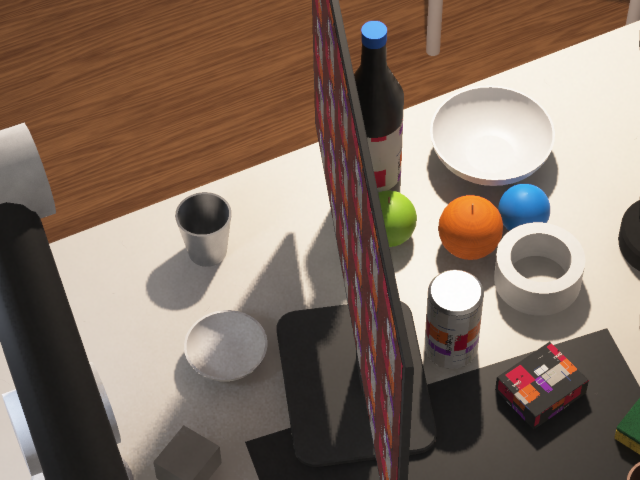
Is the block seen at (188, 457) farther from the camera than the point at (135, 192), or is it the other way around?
point at (135, 192)
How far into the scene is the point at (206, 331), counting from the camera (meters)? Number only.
2.03
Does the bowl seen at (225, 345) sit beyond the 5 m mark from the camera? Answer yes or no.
No.
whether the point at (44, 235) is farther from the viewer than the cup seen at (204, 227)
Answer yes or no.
No.
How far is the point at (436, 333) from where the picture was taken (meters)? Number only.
1.96
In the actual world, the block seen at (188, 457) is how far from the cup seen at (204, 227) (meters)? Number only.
0.35
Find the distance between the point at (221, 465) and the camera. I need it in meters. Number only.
1.93
